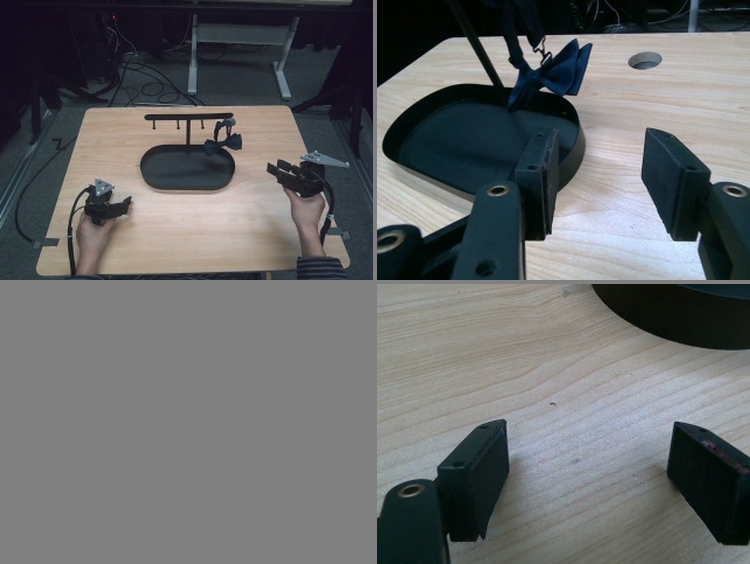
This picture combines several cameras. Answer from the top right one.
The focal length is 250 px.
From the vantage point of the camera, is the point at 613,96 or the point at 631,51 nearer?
the point at 613,96

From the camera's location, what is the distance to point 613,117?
30.8 cm

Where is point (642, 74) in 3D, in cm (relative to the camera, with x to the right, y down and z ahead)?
(11.2, -9.4, 35.3)

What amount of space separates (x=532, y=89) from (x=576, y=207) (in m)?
0.126

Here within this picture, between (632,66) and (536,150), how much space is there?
352 mm

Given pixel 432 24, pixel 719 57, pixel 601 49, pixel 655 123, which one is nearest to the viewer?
pixel 655 123

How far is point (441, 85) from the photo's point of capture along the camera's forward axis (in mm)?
499

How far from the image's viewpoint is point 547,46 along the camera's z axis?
495 mm

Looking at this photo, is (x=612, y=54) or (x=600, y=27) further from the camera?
(x=600, y=27)

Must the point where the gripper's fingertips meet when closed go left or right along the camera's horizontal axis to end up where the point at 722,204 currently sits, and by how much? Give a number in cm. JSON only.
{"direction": "right", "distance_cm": 2.3}

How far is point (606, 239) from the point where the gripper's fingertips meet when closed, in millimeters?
127

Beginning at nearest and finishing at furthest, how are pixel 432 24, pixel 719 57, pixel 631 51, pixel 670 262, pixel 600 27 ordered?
pixel 670 262, pixel 719 57, pixel 631 51, pixel 432 24, pixel 600 27

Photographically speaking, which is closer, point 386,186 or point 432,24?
point 386,186

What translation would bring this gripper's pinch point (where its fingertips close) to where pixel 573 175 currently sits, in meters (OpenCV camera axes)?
(-0.006, 0.030, 0.150)

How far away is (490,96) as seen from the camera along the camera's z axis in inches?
15.50

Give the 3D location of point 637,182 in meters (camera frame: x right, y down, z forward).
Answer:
(0.071, 0.041, 0.237)

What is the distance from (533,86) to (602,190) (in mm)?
124

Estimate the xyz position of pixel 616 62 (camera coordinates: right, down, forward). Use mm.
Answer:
(83, -121, 391)

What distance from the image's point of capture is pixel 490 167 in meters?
0.304

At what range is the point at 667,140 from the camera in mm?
89

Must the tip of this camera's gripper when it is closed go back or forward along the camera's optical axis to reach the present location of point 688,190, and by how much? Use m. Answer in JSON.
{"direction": "back", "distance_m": 0.039}

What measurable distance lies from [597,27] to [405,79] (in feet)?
4.969

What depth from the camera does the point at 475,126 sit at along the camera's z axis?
1.211 ft

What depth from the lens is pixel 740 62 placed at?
1.028 feet

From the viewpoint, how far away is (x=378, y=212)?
308 mm

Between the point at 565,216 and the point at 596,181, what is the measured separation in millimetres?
46
